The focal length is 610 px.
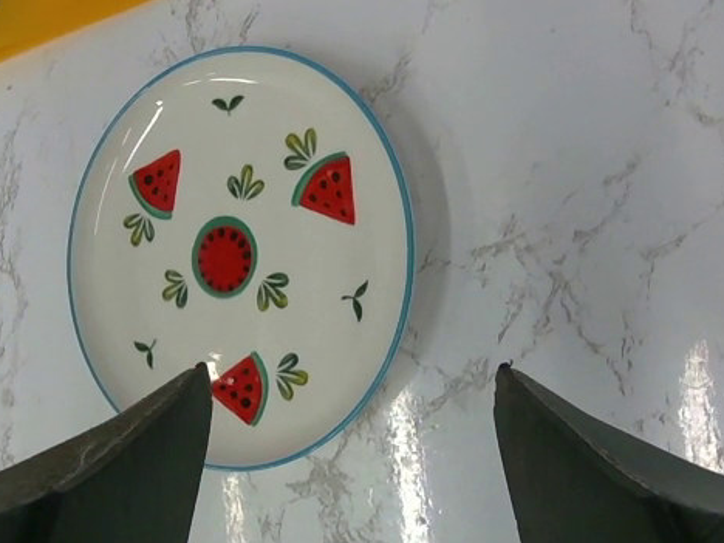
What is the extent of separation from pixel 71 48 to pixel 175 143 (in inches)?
4.54

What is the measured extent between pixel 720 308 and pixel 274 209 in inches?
7.71

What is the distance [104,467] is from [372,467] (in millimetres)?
206

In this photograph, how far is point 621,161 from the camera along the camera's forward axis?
240mm

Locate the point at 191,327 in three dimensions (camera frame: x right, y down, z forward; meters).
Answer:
(-0.089, 0.029, 0.315)

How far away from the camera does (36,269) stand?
0.378 m

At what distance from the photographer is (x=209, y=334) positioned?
0.310 m

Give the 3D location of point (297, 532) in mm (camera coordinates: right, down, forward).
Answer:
(-32, 129, 293)

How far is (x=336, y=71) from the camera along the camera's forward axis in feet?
0.970

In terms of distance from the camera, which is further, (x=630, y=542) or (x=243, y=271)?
(x=243, y=271)

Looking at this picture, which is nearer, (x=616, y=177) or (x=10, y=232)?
(x=616, y=177)

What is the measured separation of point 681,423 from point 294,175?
0.197 metres

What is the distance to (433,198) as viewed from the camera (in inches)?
10.70

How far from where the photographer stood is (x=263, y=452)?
287 mm

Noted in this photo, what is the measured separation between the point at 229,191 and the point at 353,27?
0.100m

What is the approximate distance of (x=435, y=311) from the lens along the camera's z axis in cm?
26.9

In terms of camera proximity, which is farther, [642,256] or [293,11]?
[293,11]

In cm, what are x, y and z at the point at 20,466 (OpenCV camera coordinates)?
(-5.1, 2.9, 8.8)

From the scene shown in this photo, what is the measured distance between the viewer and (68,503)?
0.075 metres

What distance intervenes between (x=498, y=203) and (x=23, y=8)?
319 mm

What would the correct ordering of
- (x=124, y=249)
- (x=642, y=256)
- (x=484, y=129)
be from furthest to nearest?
(x=124, y=249)
(x=484, y=129)
(x=642, y=256)

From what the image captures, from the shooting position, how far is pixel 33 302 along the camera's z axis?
0.378 meters

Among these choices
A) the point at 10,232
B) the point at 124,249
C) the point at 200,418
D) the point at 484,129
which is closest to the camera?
the point at 200,418
